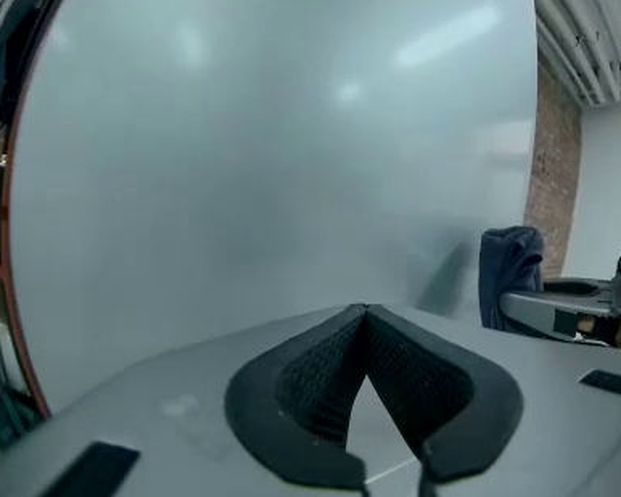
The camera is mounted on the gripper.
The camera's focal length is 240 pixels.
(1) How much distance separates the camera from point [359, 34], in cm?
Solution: About 12.9 centimeters.
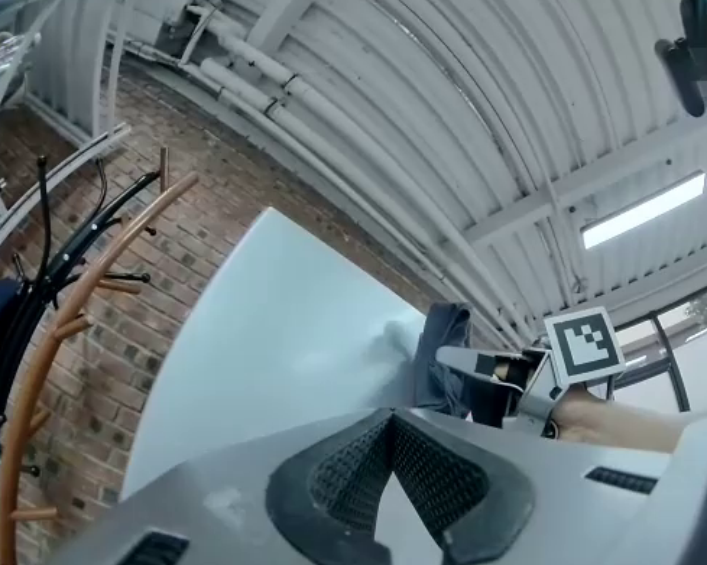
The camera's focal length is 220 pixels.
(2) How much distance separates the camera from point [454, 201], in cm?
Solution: About 151.5 centimeters.
